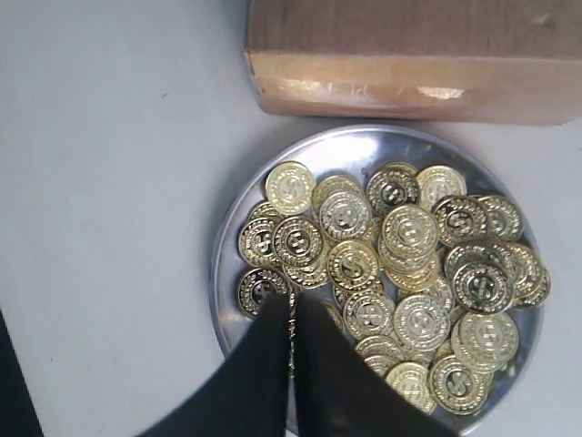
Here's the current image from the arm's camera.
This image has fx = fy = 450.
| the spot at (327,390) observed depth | 2.9 inches |
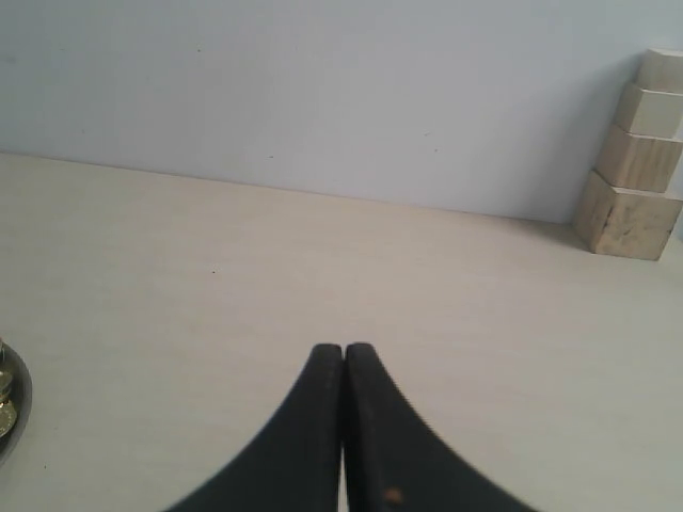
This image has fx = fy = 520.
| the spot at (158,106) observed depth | 25.5 inches |
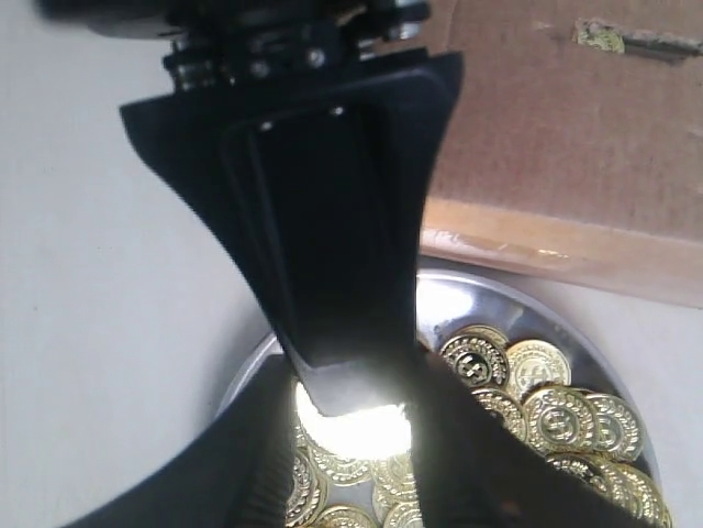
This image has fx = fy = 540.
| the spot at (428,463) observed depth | 3.8 inches |
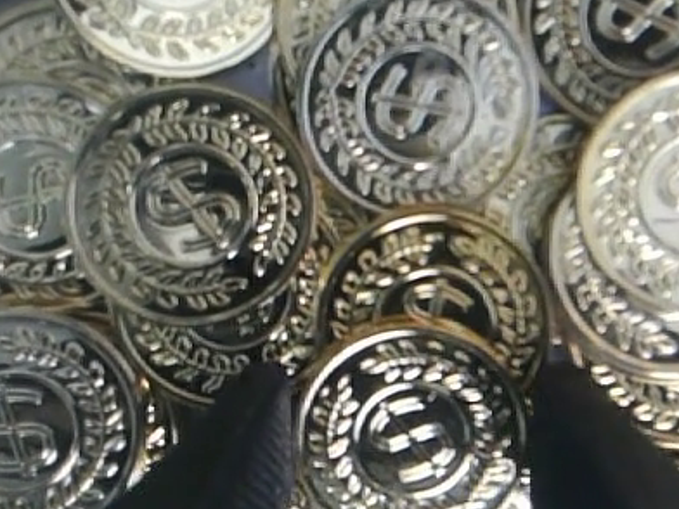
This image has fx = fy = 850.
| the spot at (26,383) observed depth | 4.9 inches |
